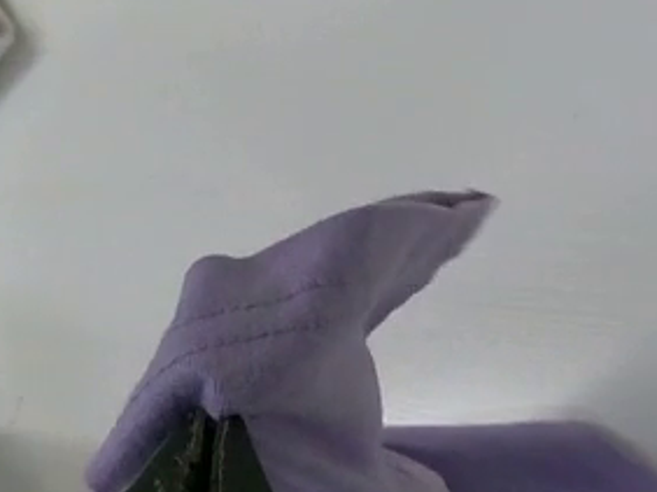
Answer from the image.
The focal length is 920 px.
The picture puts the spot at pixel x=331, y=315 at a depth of 16.1 cm.
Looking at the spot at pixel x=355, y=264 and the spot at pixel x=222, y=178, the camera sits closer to the spot at pixel x=355, y=264.
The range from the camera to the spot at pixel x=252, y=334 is 15.6 cm.
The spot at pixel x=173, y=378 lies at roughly 15.0 cm from the camera.
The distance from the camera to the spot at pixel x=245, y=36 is 59.3 cm.
